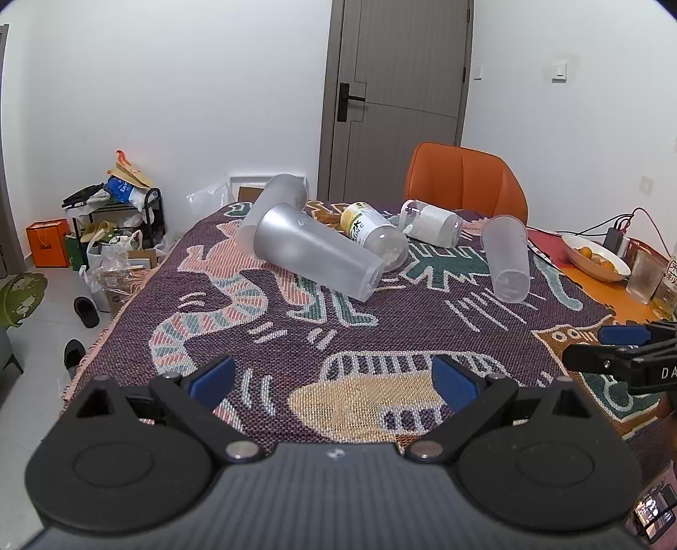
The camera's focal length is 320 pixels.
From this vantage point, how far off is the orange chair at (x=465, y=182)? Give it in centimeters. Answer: Estimated at 98.6 centimeters.
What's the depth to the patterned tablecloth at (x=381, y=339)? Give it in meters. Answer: The camera is 0.305 meters from the patterned tablecloth at (x=381, y=339).
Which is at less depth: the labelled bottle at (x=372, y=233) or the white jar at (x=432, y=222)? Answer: The labelled bottle is closest.
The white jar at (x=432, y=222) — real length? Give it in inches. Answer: Looks like 4.3 inches.
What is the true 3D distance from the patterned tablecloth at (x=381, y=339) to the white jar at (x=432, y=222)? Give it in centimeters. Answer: Approximately 27.3 centimeters.
